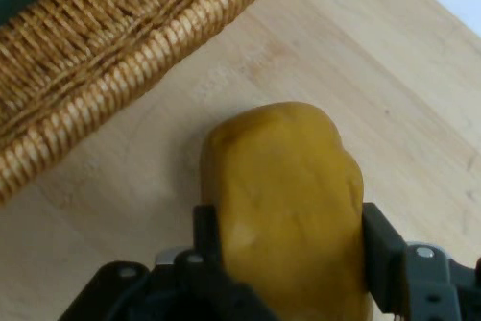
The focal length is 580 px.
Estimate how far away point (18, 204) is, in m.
0.23
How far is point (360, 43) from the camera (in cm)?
26.4
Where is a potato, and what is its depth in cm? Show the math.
Location: (287, 198)
Endpoints: (217, 221), (361, 209)
Size in the image = √((361 - 217)² + (221 - 209)²) = 144 px
Real size ≈ 4.4 cm
Depth = focal length × real size / size in the image = 580 × 4.4 / 144 = 17.7 cm
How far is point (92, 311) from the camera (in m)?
0.12
